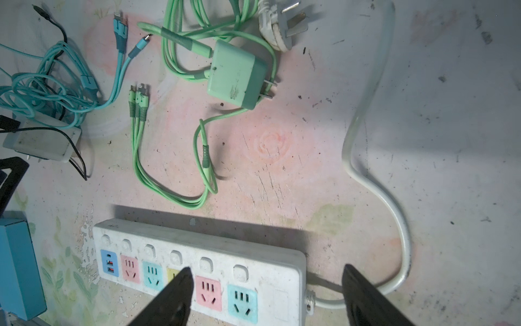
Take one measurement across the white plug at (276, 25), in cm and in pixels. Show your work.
Actual size ≈ 4.1 cm
Edges: (259, 25), (307, 25)
Size in pixels = 307 − 259 = 48 px
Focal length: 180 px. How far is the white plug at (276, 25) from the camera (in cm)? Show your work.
Depth = focal length × actual size ÷ size in pixels = 180 × 4.1 ÷ 48 = 15.4 cm
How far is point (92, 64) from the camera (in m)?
0.268
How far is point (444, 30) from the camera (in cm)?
13.6
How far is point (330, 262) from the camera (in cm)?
18.5
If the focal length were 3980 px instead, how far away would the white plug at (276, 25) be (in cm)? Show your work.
Depth = focal length × actual size ÷ size in pixels = 3980 × 4.1 ÷ 48 = 340.0 cm
